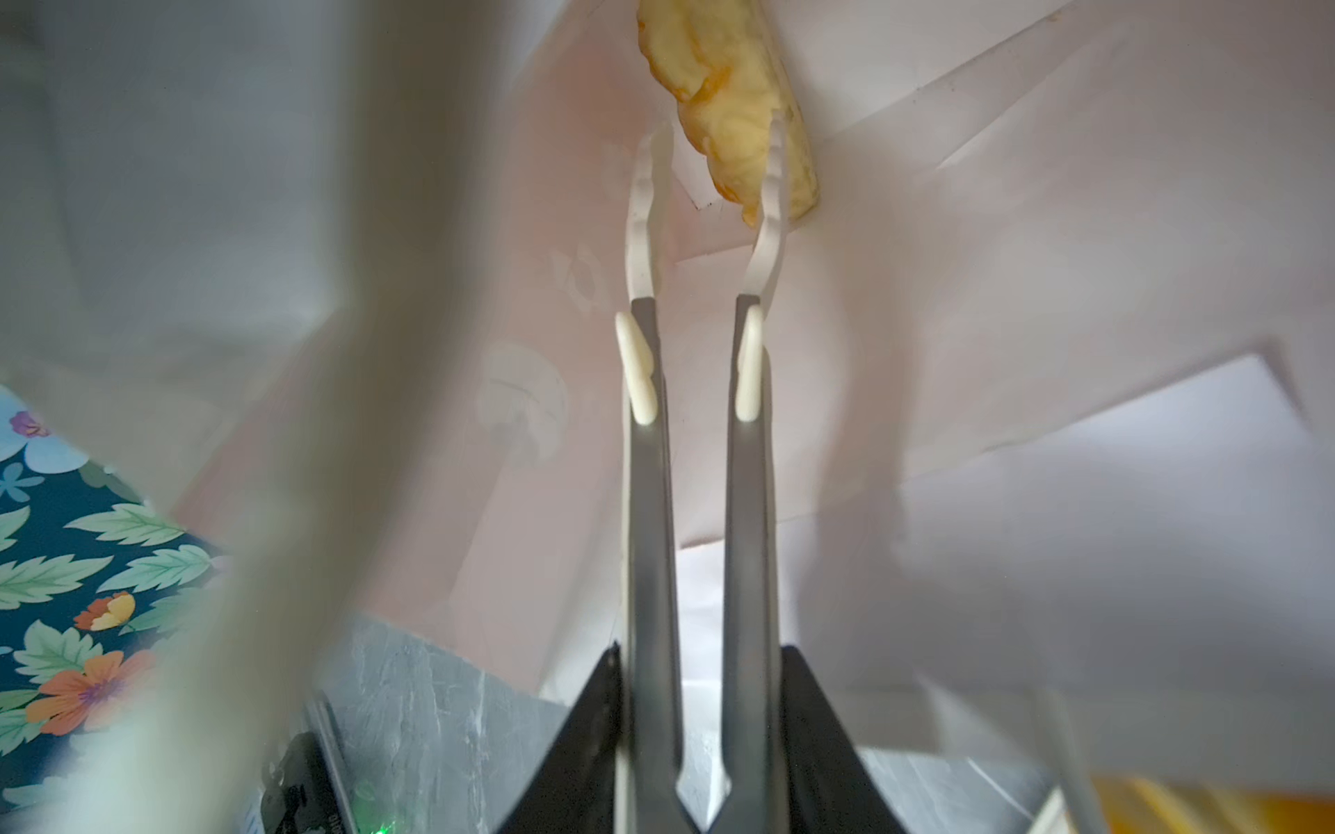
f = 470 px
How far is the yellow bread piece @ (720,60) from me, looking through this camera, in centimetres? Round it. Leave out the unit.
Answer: 18
